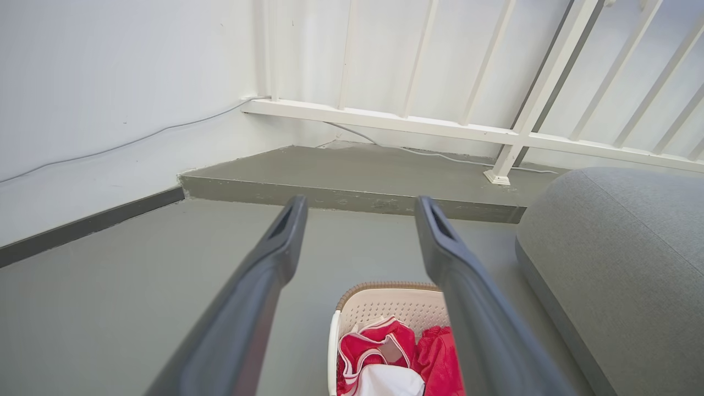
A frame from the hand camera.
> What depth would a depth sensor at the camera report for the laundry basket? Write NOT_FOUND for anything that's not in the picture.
47.6 centimeters
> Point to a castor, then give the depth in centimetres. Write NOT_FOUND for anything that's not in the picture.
NOT_FOUND
